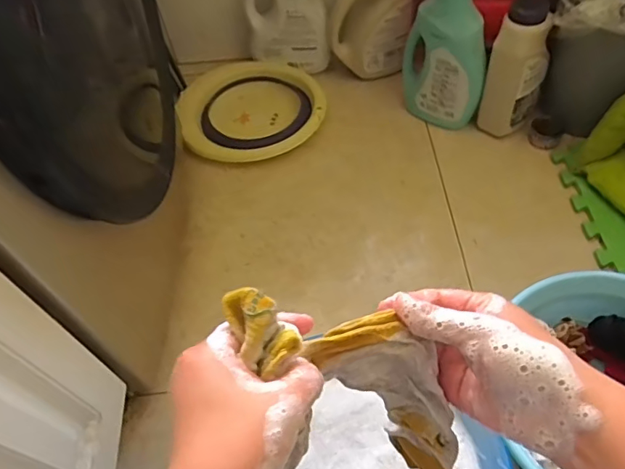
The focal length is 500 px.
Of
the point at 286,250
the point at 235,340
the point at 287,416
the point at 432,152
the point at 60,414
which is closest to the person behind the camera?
the point at 287,416

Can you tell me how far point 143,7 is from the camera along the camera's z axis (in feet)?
2.762

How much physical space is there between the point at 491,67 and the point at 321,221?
0.442 meters

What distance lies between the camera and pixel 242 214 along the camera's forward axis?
3.256ft

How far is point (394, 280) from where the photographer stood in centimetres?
87.6

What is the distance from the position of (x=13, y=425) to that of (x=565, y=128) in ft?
3.573

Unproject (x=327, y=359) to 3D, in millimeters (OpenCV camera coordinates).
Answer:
(9, 76, 297)

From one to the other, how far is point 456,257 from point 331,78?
21.33 inches

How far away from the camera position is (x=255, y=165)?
3.501 ft

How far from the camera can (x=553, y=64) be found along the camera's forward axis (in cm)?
100.8

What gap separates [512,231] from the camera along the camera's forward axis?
0.919m

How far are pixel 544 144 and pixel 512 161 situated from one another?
0.090 metres

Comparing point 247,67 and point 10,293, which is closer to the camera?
point 10,293

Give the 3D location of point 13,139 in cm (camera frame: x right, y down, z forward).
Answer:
(-24.1, -7.3, 44.5)

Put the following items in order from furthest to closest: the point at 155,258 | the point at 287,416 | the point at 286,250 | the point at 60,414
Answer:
the point at 286,250 → the point at 155,258 → the point at 60,414 → the point at 287,416

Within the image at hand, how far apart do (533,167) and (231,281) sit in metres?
0.643

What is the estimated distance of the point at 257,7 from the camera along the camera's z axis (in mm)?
1164

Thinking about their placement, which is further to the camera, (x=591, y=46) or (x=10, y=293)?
(x=591, y=46)

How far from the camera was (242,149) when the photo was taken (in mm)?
1097

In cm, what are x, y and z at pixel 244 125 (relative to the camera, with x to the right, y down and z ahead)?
(-14.0, -22.5, 112.8)

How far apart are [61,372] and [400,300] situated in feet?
1.349

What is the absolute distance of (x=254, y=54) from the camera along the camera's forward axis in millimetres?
1240

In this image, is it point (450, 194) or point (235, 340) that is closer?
point (235, 340)
